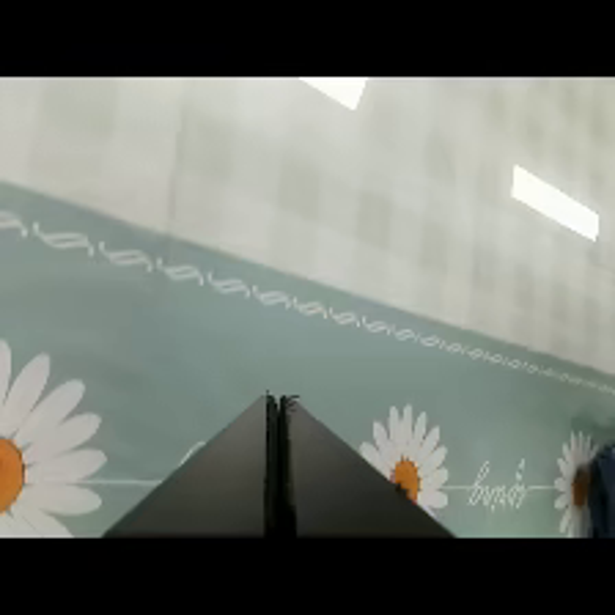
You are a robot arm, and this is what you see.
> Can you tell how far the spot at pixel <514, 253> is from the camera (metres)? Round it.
I'd say 0.64 metres.
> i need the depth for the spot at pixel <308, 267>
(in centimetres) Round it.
44 centimetres.
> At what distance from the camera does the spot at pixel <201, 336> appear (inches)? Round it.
It's 15 inches away.
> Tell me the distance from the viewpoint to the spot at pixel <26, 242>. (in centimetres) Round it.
Estimated at 31 centimetres.
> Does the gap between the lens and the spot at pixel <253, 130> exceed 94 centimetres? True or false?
false
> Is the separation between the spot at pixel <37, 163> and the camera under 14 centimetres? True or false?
false
